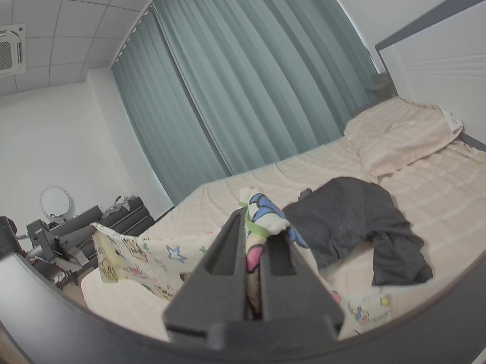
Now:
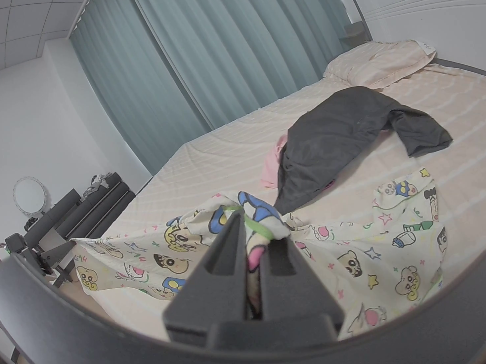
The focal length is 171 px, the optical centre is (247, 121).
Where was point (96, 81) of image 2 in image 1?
[131, 110]
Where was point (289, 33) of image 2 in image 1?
[310, 85]
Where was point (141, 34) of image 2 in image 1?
[172, 76]
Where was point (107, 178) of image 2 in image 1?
[130, 201]
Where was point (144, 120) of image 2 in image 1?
[171, 153]
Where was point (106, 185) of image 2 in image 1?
[128, 207]
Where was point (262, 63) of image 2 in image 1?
[283, 114]
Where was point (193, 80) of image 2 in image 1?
[216, 124]
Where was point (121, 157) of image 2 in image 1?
[146, 184]
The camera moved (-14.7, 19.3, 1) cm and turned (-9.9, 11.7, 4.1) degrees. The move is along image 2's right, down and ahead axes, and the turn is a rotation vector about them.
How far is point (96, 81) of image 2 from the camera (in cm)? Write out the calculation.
Same point in image 1: (131, 110)
Lens distortion: too large to triangulate
Depth by eye: about 204.8 cm
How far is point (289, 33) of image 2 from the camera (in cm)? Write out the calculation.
Same point in image 1: (310, 85)
Lens distortion: too large to triangulate
Depth by eye: about 137.7 cm
